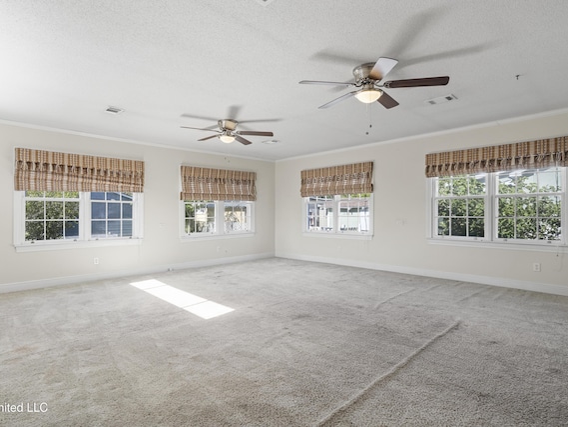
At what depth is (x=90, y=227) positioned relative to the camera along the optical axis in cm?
586

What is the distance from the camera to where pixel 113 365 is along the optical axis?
264 centimetres

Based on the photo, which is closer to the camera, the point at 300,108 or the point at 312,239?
the point at 300,108

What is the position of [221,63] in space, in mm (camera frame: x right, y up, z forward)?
(-612, 1454, 3165)

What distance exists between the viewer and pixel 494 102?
173 inches

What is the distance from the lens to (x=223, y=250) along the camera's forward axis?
25.4 ft

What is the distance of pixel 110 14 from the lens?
238 cm

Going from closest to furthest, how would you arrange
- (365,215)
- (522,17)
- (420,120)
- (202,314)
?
(522,17) < (202,314) < (420,120) < (365,215)

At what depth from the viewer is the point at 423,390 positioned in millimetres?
2301

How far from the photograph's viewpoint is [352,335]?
330 centimetres

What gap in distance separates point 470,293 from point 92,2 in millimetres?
5593

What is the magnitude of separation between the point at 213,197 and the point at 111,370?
5162 mm

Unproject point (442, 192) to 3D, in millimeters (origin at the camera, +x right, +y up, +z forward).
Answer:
(2951, 390, 6125)

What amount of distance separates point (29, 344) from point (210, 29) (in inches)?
129

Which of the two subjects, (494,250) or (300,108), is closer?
(300,108)

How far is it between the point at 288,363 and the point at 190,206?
5.26 metres

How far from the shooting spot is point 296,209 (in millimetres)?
8388

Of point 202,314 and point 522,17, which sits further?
point 202,314

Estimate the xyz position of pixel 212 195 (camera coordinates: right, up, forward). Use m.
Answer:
(-1.65, 0.41, 7.45)

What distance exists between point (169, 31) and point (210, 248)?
5456mm

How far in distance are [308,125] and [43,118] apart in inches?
160

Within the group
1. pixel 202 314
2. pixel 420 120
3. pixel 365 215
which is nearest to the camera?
pixel 202 314

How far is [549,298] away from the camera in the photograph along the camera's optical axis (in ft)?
15.3
